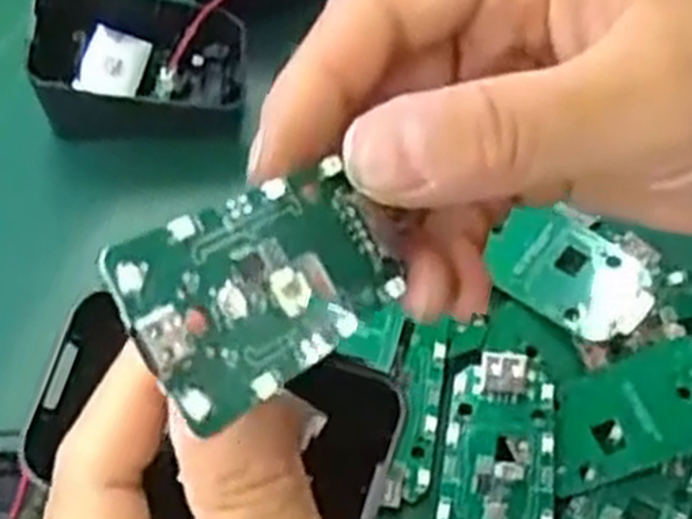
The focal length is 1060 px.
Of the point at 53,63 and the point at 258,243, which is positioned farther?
the point at 53,63

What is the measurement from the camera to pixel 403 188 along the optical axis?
0.19m

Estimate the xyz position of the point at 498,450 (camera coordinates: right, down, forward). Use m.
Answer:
(0.043, 0.054, 0.306)

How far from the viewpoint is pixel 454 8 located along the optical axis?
19.7 cm

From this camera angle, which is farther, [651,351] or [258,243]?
[651,351]

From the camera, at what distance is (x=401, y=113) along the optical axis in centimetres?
18.9

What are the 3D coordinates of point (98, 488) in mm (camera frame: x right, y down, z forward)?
(-43, 40, 183)

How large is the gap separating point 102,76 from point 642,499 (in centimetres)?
21.0

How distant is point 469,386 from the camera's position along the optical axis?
0.31 m

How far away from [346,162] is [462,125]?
2.2 cm

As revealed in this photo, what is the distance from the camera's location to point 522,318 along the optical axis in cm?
32.1

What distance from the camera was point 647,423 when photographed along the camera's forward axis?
0.31 metres

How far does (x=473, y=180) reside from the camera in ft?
0.61

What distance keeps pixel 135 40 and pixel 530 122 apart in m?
0.21

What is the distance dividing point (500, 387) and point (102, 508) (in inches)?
6.14

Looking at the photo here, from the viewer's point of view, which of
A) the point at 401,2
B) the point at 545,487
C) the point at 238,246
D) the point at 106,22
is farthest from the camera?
the point at 106,22

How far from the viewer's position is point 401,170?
0.19 m

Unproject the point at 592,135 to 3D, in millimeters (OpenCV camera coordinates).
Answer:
(41, -21, 181)

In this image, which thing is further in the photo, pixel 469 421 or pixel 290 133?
pixel 469 421

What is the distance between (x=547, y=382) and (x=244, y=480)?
0.15 metres

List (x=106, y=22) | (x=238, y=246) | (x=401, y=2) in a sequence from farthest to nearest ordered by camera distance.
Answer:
(x=106, y=22), (x=401, y=2), (x=238, y=246)

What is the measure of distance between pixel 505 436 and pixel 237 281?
158 millimetres

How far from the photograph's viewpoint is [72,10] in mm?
341
